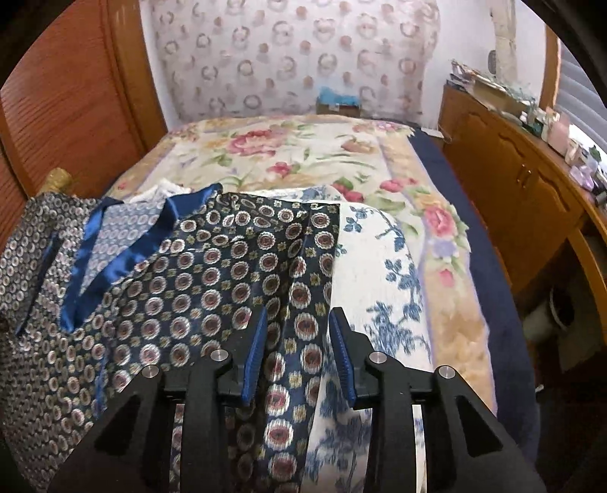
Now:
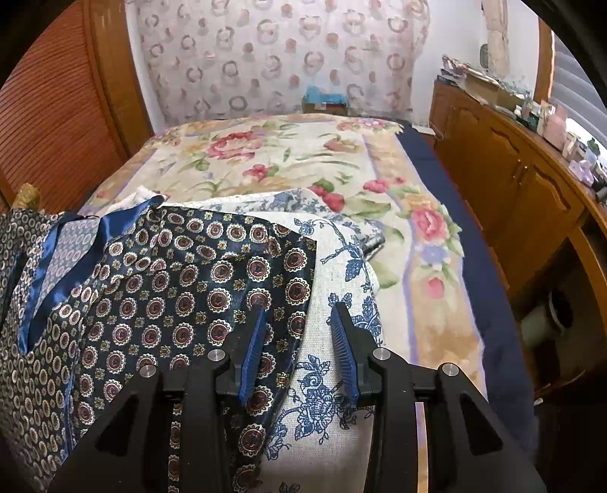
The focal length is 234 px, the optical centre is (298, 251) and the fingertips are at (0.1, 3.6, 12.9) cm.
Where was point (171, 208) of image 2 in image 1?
[240, 195]
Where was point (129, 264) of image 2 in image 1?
[203, 240]
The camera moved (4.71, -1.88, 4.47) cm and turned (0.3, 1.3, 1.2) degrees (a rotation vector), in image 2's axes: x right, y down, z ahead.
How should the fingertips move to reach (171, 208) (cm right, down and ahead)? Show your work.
Match in image 1: (240, 195)
Lens distortion: too large to triangulate
Depth ≈ 18.3 cm
Right of the camera ≈ -11.2 cm
Down from the camera ≈ -3.8 cm
From the fingertips = (right, down, depth) - fingertips = (-11.2, -3.8, 18.3) - (0.1, 3.6, 12.9) = (-11.3, -7.4, 5.4) cm
Would closing now pinch that exact spot? no
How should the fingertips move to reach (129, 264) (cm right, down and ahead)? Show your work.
Match in image 1: (203, 240)
Lens distortion: too large to triangulate
Depth ≈ 14.9 cm
Right of the camera ≈ -13.3 cm
Down from the camera ≈ 1.0 cm
From the fingertips = (right, down, depth) - fingertips = (-13.3, 1.0, 14.9) - (0.1, 3.6, 12.9) = (-13.4, -2.6, 2.0) cm
Would closing now pinch that exact spot? no
